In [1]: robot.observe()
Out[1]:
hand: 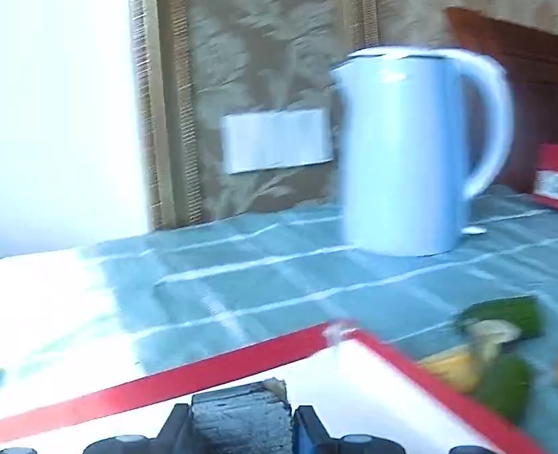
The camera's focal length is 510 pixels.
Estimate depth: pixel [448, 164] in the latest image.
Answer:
56.4 centimeters
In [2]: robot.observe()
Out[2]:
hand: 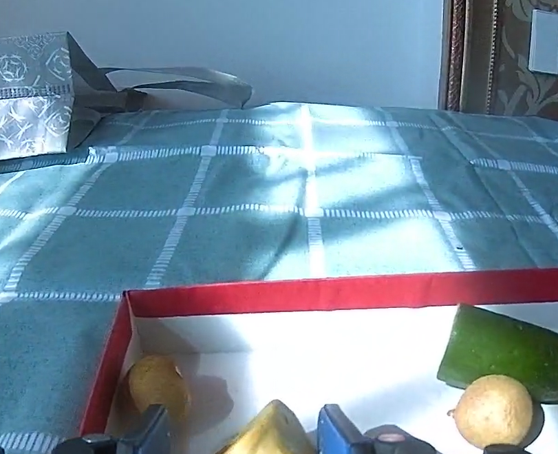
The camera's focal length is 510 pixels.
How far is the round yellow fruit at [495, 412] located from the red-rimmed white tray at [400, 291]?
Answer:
7.6 centimeters
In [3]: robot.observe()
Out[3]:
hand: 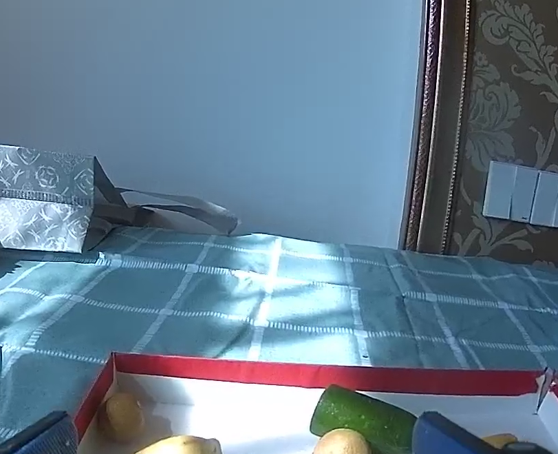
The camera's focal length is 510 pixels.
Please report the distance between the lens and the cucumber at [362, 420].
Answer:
27.8 centimeters
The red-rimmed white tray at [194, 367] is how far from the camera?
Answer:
32.2 centimeters
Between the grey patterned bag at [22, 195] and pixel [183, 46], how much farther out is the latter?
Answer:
23.7 centimeters
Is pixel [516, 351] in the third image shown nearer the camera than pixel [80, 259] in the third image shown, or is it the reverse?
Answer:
Pixel [516, 351] in the third image shown
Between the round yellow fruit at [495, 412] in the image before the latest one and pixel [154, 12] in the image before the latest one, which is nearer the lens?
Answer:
The round yellow fruit at [495, 412] in the image before the latest one
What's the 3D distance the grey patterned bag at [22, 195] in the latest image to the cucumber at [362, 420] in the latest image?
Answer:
49.1 centimeters
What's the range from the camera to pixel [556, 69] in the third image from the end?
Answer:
108.0 centimeters
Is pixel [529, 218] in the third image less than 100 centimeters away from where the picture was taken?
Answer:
Yep
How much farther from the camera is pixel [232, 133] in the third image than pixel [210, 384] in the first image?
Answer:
52.8 centimeters
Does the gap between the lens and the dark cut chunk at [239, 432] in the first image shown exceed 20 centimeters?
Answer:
Nope
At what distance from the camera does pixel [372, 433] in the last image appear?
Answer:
27.6 centimeters
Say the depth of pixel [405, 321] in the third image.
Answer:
49.3 centimeters
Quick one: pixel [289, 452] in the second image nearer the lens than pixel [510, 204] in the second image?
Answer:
Yep
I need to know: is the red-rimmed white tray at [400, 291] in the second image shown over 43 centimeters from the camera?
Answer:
Nope
